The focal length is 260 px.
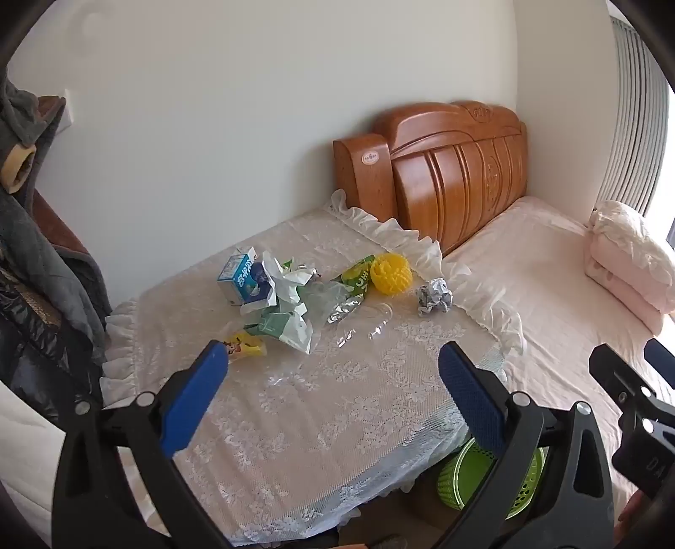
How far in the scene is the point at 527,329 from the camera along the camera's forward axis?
2.257 ft

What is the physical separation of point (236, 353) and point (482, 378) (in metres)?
0.343

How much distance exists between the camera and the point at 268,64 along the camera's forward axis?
44.7cm

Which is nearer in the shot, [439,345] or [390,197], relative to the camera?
[439,345]

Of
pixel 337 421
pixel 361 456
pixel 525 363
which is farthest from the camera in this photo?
pixel 525 363

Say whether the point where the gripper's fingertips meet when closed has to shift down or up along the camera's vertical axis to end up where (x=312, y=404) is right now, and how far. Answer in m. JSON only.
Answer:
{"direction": "down", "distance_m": 0.143}

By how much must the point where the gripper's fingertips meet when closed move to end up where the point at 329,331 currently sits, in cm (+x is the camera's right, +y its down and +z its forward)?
(-0.6, 5.6, 28.9)

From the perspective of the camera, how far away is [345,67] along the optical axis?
21.42 inches

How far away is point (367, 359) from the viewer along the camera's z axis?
14.73 inches

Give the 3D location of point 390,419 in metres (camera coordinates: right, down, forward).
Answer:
(0.076, 0.189, 0.300)

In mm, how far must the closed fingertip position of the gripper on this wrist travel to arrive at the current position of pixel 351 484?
252

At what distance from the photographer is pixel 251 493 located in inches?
9.11

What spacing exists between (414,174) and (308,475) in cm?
77.1

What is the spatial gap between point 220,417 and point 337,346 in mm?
214

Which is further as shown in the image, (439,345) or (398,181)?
(398,181)

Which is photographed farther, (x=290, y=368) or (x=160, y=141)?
(x=160, y=141)

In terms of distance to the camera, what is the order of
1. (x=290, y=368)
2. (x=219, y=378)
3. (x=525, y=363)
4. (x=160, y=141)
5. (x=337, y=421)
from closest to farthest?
(x=219, y=378) < (x=337, y=421) < (x=290, y=368) < (x=160, y=141) < (x=525, y=363)

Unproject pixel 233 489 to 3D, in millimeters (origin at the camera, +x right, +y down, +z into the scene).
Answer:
(-129, 277, 233)

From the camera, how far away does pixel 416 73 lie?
2.166 feet

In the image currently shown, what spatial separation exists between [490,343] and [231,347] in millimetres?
408

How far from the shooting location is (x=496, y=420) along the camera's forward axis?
0.061m

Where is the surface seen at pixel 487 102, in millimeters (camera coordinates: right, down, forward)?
(785, -879, 931)

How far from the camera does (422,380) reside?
336 millimetres

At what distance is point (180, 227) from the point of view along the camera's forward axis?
546 mm

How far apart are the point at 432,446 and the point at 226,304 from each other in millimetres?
441

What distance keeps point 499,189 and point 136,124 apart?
142.5 cm

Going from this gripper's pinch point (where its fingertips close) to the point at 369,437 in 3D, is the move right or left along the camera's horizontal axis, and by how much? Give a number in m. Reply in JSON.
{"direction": "right", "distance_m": 0.047}
